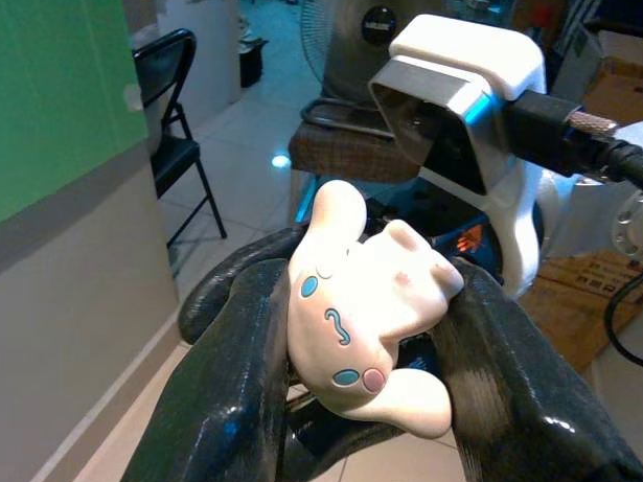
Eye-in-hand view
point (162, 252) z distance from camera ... 92.5 cm.
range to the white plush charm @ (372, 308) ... 8.5 cm.
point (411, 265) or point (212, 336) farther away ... Point (411, 265).
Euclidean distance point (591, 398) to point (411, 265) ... 3.9 cm.
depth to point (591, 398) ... 6.1 cm.
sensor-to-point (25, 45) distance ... 52.7 cm.
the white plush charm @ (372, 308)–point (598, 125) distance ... 7.5 cm.
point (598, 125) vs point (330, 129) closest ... Point (598, 125).
